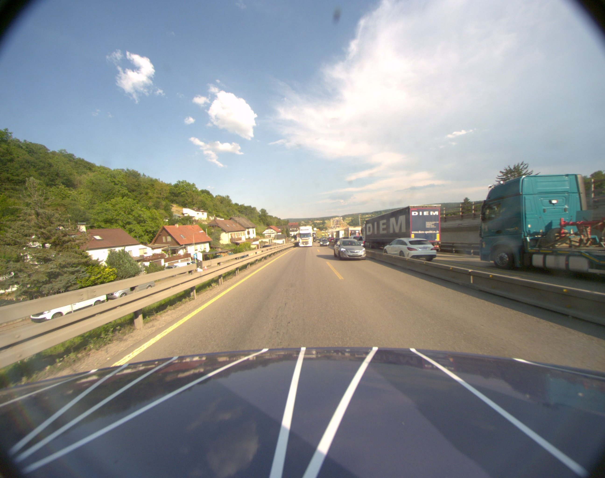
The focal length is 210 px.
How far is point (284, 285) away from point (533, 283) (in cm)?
816

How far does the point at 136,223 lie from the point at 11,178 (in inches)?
1134

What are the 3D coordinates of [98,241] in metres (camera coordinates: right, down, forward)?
(-32.02, 0.02, 33.20)

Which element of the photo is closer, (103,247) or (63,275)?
(63,275)

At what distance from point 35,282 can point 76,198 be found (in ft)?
134

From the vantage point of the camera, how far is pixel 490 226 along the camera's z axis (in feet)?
31.6

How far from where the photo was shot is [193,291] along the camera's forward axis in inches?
217

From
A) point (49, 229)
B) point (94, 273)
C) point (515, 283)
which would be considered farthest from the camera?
point (94, 273)

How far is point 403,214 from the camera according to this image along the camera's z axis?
62.2ft

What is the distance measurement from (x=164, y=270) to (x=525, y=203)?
134 feet

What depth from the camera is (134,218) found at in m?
46.1

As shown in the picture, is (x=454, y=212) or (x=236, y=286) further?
(x=454, y=212)

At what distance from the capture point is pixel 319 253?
22.2 meters

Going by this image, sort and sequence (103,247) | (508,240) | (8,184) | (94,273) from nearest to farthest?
(508,240) → (94,273) → (103,247) → (8,184)

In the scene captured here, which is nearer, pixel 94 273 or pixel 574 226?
pixel 574 226

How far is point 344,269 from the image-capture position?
432 inches

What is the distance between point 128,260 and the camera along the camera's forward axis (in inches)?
1102

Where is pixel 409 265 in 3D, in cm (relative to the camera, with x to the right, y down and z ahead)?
(486, 108, 977)

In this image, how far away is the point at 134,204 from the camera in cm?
4716

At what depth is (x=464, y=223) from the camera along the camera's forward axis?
2221 centimetres

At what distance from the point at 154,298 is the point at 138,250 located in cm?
4367

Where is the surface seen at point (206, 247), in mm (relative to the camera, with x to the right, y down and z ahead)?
(-25453, 1740, 55711)

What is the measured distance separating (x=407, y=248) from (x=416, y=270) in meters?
3.51
